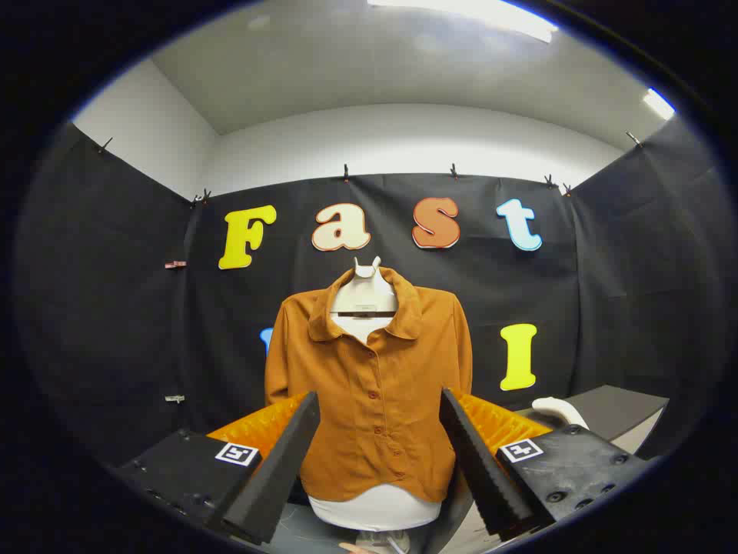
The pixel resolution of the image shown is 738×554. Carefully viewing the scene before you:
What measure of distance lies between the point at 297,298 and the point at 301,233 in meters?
0.501

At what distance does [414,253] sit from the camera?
37.87 inches

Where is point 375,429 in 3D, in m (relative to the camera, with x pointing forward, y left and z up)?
(0.404, -0.009, -0.339)

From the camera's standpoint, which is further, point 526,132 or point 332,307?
point 526,132

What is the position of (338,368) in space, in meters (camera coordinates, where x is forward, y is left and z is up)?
(0.454, 0.060, -0.202)

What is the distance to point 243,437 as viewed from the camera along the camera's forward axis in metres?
0.080

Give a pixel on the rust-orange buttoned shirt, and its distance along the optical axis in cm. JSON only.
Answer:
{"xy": [370, 392], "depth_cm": 43.2}

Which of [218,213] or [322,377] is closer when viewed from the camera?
[322,377]

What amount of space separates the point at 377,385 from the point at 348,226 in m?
0.707

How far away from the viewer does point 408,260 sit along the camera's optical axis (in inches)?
37.57

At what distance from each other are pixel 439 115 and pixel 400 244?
123.8cm

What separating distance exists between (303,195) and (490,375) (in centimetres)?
114.9

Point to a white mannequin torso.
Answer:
(375, 508)

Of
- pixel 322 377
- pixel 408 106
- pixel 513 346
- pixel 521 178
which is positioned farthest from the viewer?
pixel 408 106

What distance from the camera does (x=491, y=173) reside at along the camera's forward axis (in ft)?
3.703

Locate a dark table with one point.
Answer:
(621, 408)

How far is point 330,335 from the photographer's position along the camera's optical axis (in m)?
0.453

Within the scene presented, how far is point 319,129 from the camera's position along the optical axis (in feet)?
4.345

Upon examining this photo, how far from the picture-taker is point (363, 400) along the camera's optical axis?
42.8cm

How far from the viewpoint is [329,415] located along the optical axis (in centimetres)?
42.2
